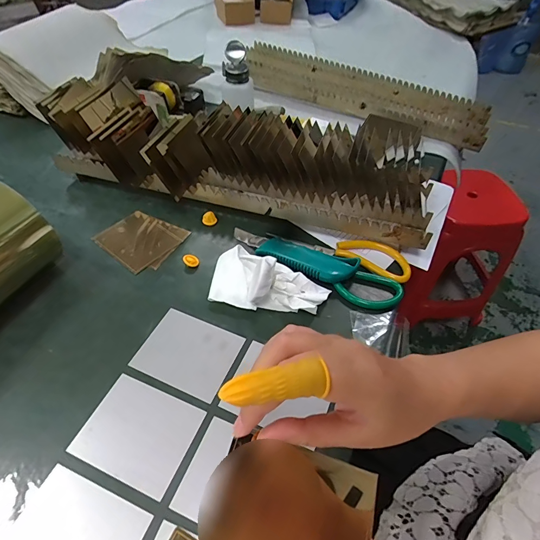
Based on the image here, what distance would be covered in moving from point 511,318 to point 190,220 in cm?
127.3

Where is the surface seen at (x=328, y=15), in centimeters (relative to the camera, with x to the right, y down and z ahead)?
(16.8, -73.4, 102.2)

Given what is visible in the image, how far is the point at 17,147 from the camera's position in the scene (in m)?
0.632

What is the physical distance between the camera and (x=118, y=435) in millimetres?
328

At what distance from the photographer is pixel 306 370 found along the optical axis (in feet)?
0.615

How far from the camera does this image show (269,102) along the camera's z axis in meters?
0.738

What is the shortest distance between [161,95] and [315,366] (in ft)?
1.950

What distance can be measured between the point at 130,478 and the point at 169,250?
27.0 cm

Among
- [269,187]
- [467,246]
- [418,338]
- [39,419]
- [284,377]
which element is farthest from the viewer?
[418,338]

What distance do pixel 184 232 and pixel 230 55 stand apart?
0.313 metres

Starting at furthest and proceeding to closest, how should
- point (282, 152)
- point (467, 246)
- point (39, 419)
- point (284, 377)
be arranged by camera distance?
1. point (467, 246)
2. point (282, 152)
3. point (39, 419)
4. point (284, 377)

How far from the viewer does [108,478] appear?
0.305 metres

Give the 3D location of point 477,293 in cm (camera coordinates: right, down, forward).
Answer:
(80.3, 8.9, 136.8)

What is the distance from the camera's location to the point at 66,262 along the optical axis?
452 millimetres

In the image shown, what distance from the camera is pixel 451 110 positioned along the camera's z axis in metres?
0.712

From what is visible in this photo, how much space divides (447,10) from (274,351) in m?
1.071

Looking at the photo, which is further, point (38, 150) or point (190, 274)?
point (38, 150)

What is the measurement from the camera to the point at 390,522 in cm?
35.9

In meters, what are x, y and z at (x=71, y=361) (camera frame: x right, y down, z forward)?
(-0.208, 0.096, 0.370)

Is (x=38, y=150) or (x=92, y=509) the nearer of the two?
(x=92, y=509)

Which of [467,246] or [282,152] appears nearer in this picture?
[282,152]

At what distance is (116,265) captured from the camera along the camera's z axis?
0.454 m

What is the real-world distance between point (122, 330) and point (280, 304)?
181 mm
